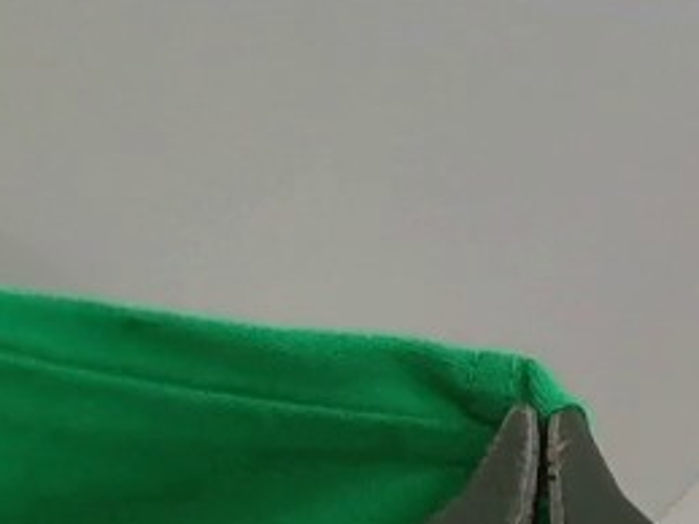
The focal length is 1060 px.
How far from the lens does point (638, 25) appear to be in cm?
67.7

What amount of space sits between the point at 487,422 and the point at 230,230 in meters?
0.706

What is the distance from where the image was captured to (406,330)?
84.5 centimetres

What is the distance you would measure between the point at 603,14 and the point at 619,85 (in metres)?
0.049

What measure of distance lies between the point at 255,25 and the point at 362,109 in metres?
0.091

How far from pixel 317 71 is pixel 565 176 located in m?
0.187

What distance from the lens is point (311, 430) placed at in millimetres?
154

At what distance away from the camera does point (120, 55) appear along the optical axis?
79.3 cm

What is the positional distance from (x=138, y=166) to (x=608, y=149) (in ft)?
1.151

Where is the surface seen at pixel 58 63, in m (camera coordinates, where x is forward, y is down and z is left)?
(0.812, -0.141, 0.203)

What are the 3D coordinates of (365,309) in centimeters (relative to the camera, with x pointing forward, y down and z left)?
(84.5, 3.7, -1.5)

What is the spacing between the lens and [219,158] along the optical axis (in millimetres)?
812

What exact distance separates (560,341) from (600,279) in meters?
0.066

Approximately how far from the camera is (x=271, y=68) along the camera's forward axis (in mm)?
766

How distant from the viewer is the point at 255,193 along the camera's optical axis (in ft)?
2.688

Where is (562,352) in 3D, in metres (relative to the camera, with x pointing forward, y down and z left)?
(0.817, 0.071, -0.167)

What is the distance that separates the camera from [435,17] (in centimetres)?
71.4

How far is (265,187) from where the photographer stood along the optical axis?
0.814 meters
